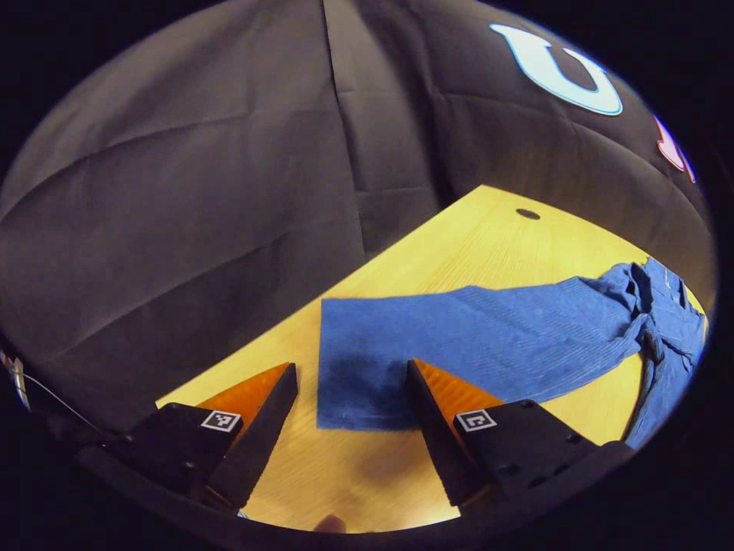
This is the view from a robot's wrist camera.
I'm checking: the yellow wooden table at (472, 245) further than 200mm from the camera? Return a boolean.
True
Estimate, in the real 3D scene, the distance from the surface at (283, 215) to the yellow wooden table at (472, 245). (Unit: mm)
446
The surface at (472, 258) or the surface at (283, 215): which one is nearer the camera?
surface at (472, 258)
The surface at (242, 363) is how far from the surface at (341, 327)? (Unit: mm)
82
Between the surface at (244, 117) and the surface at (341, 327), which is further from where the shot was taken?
surface at (244, 117)
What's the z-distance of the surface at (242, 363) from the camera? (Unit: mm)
153
